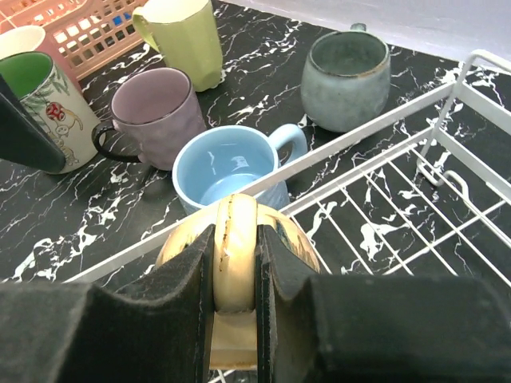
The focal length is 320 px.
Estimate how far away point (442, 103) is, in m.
0.378
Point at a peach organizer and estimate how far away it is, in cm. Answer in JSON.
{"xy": [91, 31], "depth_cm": 49.7}
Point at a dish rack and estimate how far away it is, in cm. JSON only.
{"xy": [455, 91], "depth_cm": 24.8}
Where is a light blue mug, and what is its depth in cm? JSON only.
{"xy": [226, 157], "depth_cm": 32.0}
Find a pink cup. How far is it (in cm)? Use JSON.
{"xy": [29, 37], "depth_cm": 40.8}
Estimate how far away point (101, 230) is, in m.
0.350
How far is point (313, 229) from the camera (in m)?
0.315
